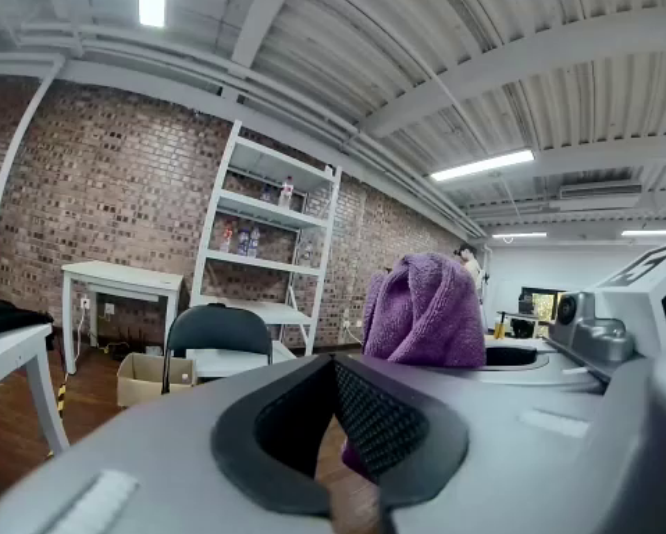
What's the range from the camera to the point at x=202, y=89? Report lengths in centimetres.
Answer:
About 149.7 centimetres
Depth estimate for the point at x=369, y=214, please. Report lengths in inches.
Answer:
About 116.2 inches
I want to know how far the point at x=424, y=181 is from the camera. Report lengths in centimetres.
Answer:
About 288.0 centimetres
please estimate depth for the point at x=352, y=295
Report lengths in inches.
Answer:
About 112.1 inches
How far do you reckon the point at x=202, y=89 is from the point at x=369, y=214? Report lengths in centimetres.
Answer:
About 257.3 centimetres
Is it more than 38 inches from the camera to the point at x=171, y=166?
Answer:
Yes
